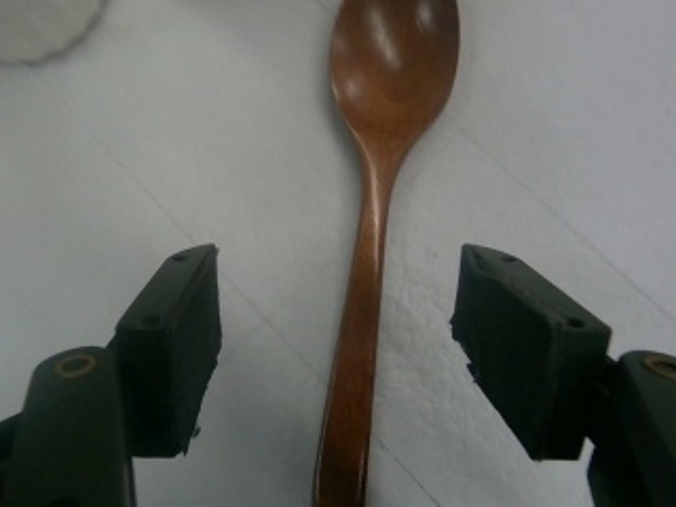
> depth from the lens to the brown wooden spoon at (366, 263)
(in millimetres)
146 mm
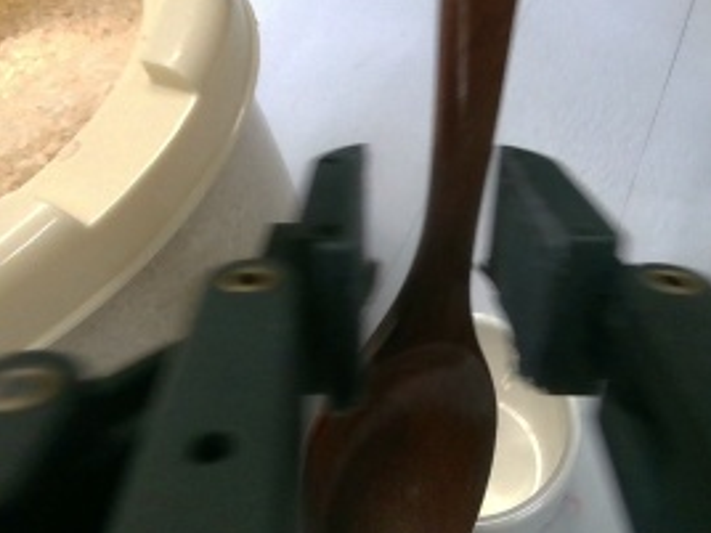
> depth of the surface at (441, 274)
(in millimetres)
104 mm
